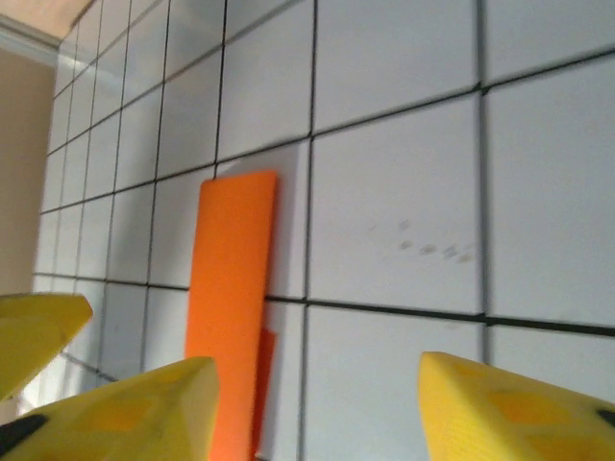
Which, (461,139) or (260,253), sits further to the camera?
(260,253)

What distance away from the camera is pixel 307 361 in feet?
0.712

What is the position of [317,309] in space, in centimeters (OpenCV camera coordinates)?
(0.6, 4.3, 21.6)

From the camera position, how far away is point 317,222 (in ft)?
0.729

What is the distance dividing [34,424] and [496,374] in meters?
0.085

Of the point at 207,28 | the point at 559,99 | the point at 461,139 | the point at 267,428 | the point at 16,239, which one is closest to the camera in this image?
the point at 559,99

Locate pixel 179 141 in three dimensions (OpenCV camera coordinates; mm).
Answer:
(-115, -84, 341)

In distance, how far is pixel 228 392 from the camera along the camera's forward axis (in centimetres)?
25.3

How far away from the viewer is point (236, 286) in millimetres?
264

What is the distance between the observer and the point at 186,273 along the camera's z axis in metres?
0.311

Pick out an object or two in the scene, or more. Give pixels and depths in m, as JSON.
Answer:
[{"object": "paper", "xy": [232, 307], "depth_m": 0.264}]

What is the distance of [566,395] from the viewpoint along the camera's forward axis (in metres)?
0.067

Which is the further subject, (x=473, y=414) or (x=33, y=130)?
(x=33, y=130)

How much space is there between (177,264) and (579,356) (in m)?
0.281

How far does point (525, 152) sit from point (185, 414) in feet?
0.501

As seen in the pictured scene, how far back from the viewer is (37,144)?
0.696 meters

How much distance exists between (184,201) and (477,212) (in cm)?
24.1

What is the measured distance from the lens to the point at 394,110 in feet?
0.640
